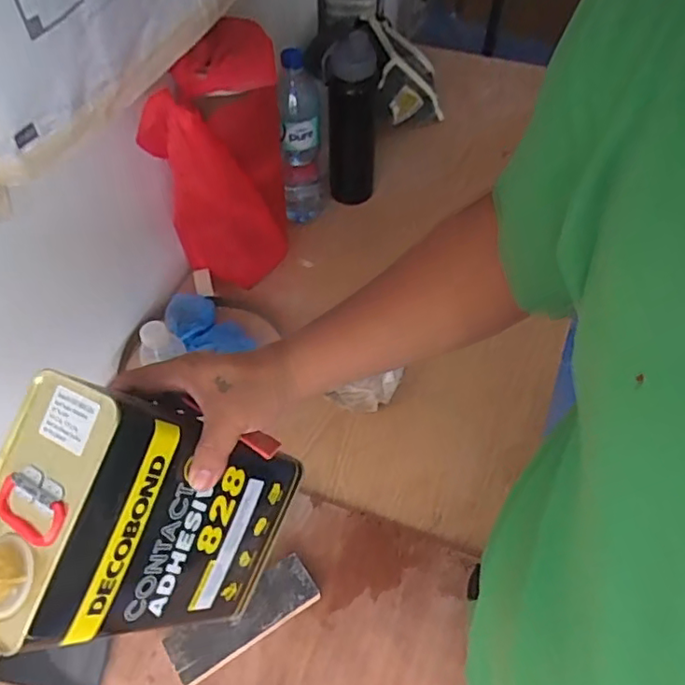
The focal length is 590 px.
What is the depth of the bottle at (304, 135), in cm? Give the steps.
Endpoints: (299, 48), (302, 223)
True size ≈ 28.1 cm
Apparent size = √((302 − 299)² + (223 − 48)²) = 175 px
Distance from the camera = focal length × true size ÷ apparent size = 590 × 28.1 ÷ 175 = 94.7 cm
